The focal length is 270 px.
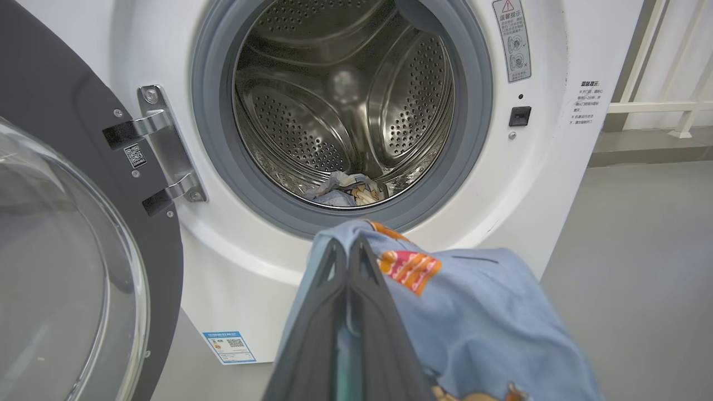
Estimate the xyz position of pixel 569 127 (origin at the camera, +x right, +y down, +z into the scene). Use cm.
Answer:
(23.2, -7.2, 28.6)

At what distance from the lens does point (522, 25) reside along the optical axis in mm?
250

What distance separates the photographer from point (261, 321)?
0.430m

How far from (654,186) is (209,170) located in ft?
4.634

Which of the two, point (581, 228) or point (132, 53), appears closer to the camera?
point (132, 53)

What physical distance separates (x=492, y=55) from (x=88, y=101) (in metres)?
0.353

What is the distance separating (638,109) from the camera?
1081 mm

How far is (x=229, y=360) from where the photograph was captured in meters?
0.490

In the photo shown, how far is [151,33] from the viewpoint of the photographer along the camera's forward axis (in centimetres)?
23.8

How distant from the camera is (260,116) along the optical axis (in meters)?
0.634

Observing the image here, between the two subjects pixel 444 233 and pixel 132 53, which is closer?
pixel 132 53

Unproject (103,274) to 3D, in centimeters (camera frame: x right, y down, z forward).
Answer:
(-20.1, 6.5, 21.0)

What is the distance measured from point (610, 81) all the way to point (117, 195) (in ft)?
1.560

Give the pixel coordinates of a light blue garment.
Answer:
(474, 312)

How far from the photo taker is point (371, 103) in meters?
0.606

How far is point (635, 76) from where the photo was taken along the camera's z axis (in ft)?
3.410

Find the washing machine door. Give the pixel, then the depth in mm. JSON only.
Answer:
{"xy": [55, 83], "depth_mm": 175}

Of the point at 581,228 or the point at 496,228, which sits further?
the point at 581,228

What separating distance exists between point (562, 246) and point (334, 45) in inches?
30.42

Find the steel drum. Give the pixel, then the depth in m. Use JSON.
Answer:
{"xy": [312, 111], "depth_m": 0.627}
